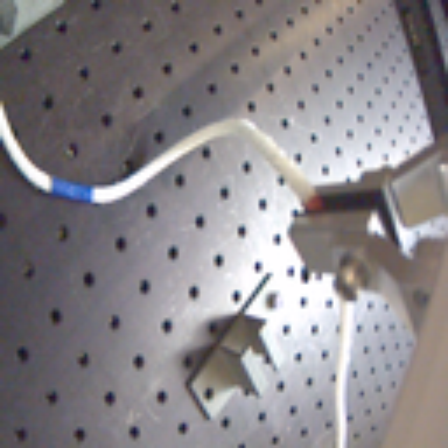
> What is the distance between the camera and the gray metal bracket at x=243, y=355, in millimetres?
223
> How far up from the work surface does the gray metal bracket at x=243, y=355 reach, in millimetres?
28
